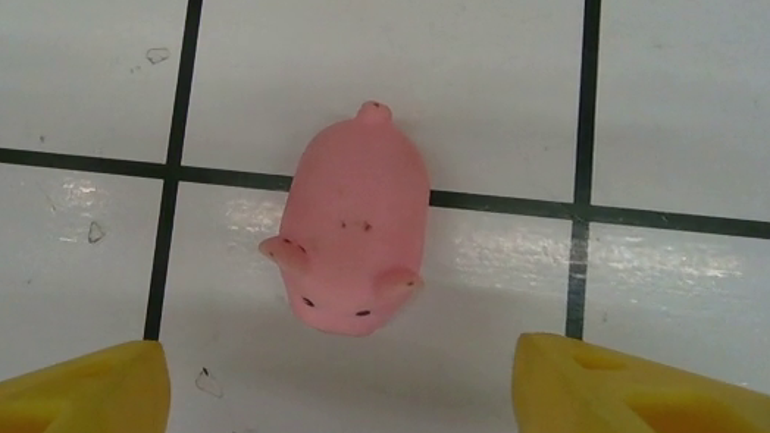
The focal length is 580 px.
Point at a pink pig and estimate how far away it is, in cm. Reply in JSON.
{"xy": [347, 251], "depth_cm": 11.5}
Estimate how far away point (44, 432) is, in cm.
6.3
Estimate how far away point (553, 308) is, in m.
0.13
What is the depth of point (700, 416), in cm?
6.9
